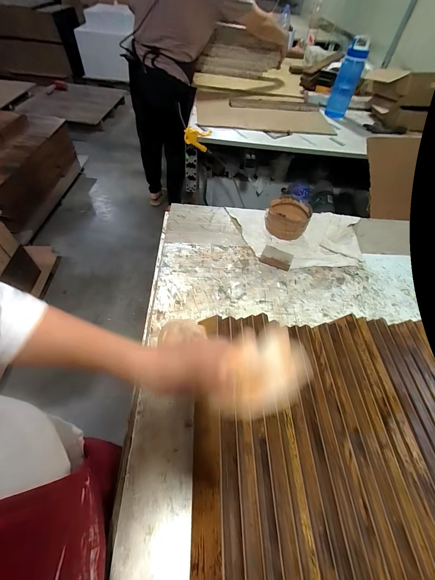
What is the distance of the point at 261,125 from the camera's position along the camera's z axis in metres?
1.331

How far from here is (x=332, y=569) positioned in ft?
0.868

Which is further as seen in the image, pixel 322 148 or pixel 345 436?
pixel 322 148

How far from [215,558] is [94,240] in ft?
6.912

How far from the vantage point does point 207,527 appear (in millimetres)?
285

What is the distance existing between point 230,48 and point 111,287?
1.583 meters

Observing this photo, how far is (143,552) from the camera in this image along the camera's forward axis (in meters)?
0.287

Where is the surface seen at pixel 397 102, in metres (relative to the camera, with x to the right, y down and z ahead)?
(0.767, -0.800, 1.063)

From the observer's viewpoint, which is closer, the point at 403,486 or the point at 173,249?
the point at 403,486

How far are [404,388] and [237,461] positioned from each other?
0.937ft

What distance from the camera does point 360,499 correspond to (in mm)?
303

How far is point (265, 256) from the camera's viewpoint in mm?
571

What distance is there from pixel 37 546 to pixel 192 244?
0.522m

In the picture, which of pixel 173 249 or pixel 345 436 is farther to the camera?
pixel 173 249

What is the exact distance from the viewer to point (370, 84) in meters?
1.334

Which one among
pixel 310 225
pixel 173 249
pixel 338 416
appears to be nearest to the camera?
pixel 338 416

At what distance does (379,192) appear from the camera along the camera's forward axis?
0.801 m

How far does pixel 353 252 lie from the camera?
2.031 ft

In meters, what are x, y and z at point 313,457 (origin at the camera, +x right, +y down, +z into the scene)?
(0.125, 0.219, 0.324)

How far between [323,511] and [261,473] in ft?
0.255

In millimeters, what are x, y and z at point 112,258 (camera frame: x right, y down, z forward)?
(-802, -240, 1910)

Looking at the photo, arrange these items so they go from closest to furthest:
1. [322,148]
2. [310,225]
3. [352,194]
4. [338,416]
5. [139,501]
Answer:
[139,501] → [338,416] → [310,225] → [322,148] → [352,194]

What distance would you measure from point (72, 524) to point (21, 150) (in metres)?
2.757
